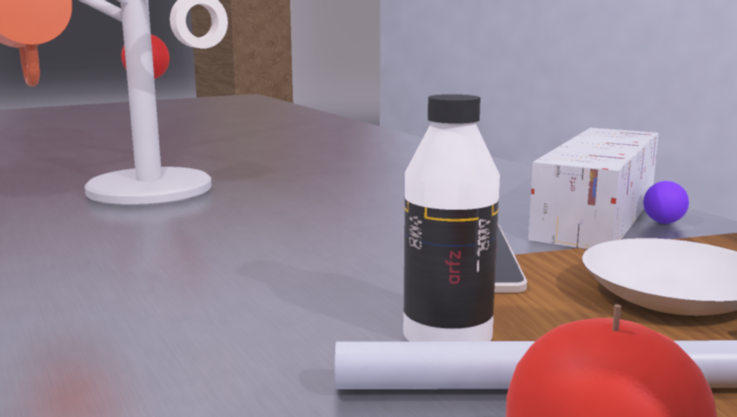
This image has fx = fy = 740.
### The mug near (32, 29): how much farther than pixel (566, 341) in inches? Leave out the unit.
14.1

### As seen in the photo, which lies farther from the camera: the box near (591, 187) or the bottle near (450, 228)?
box

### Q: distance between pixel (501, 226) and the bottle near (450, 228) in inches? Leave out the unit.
11.1

